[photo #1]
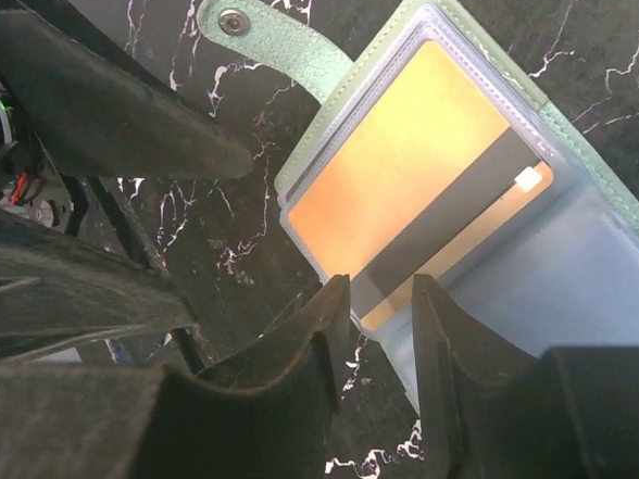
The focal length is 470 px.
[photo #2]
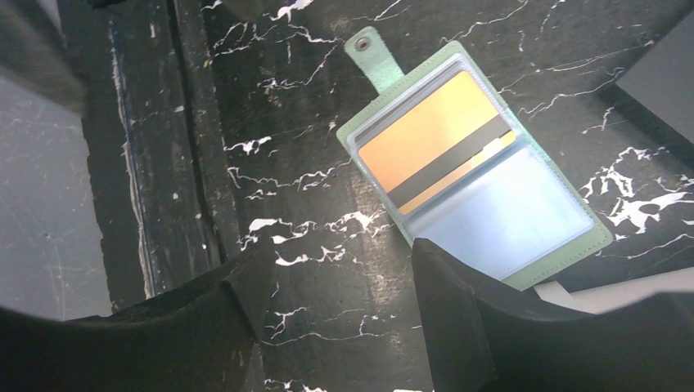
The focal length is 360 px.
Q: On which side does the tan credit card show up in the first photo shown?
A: right
